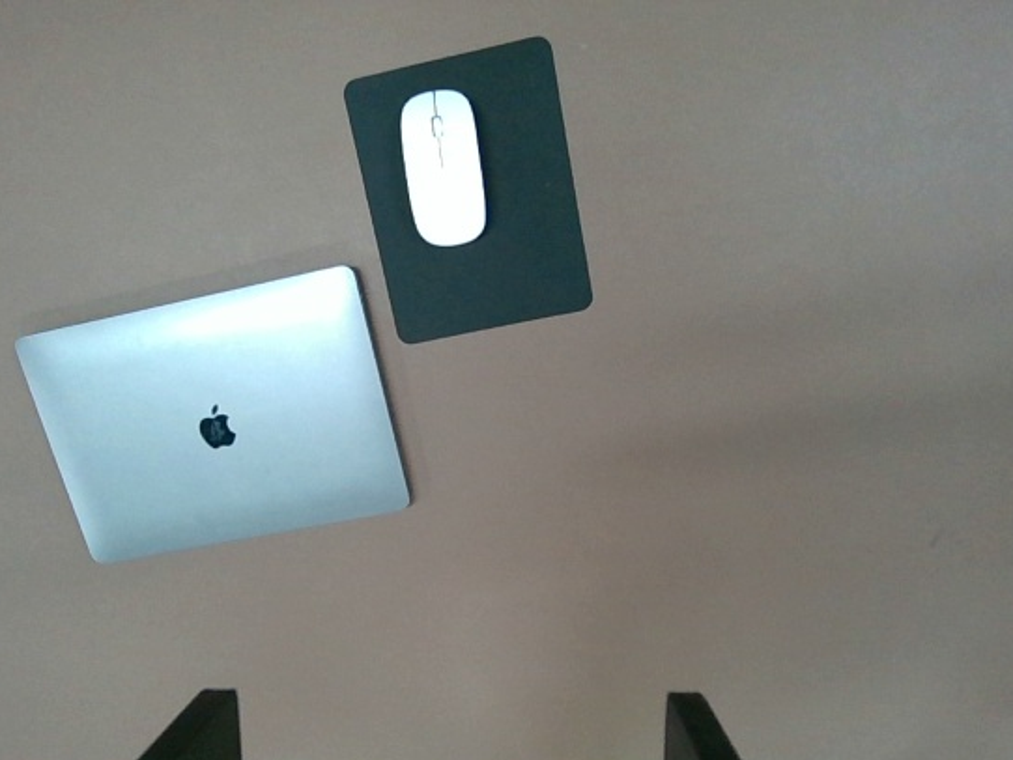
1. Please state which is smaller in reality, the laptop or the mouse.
mouse
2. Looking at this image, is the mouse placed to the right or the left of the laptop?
right
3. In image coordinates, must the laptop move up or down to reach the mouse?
up
